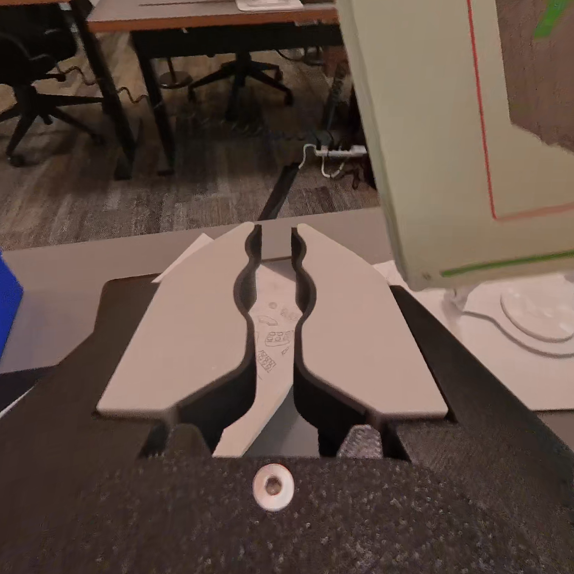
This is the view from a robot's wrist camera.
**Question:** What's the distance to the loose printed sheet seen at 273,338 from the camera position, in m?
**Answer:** 0.283 m

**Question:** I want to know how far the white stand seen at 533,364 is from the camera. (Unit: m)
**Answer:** 0.303 m

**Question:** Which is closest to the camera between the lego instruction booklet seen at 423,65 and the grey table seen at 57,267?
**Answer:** The lego instruction booklet

